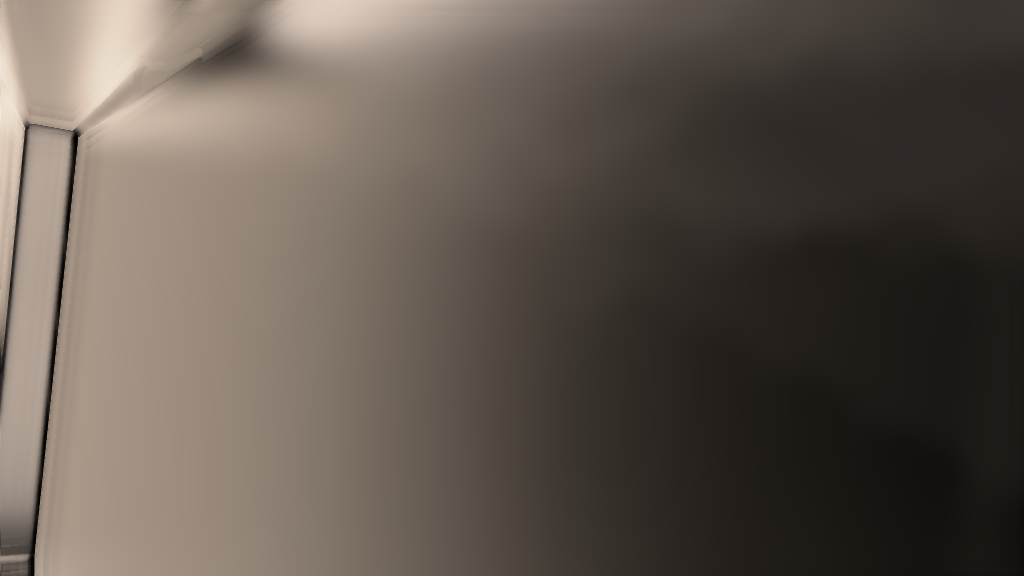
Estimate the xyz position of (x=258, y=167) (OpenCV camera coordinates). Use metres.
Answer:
(-0.109, -0.052, 0.296)

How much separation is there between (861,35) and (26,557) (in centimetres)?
249.3

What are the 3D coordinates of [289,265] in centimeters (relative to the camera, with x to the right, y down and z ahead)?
(-8.0, -0.8, 24.9)

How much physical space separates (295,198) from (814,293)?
206 mm

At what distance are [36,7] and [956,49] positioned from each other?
1.710 feet

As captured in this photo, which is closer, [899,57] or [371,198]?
[899,57]

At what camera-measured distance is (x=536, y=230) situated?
0.421ft

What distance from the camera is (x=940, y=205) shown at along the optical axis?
2.80 inches

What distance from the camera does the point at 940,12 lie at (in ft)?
0.239

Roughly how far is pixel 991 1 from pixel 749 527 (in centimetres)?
6.4

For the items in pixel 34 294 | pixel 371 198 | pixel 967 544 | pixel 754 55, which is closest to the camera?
pixel 967 544

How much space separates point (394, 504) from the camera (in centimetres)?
16.6

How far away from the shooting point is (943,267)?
71 mm

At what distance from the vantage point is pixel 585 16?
0.399ft

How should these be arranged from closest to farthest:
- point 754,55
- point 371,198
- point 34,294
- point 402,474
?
point 754,55 → point 402,474 → point 371,198 → point 34,294

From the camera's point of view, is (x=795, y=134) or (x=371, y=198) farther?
(x=371, y=198)

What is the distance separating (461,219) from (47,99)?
1172 millimetres

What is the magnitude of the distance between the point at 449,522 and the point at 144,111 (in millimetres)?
653

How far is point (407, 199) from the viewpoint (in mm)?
174

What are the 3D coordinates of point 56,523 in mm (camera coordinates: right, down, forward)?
(-831, 430, 1257)

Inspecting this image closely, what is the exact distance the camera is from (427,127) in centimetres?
16.8

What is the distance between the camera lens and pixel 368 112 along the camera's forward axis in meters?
0.200
